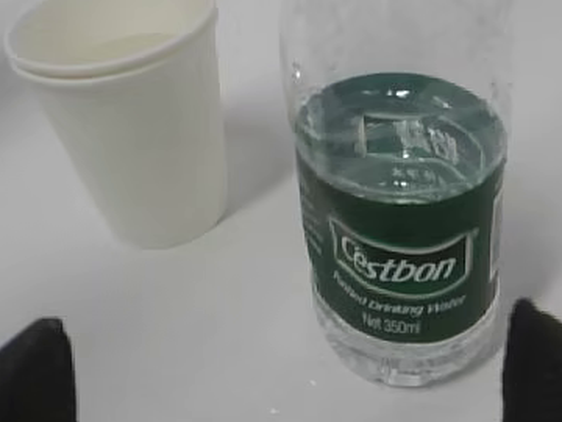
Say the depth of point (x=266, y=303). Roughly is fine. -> About 0.28 metres from the camera.
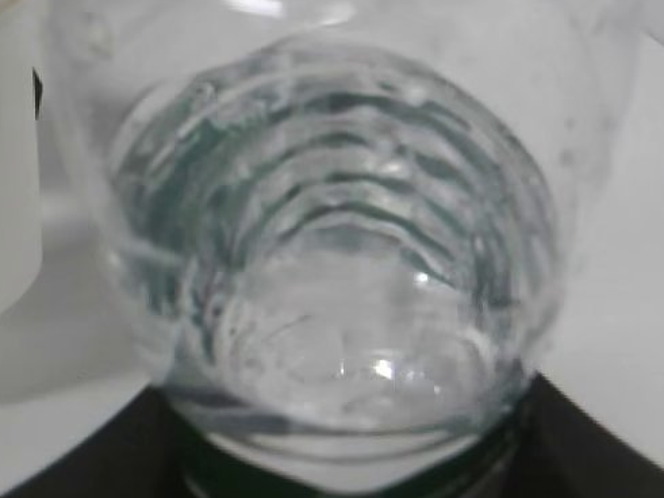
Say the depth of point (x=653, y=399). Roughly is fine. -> About 0.24 metres from the camera.
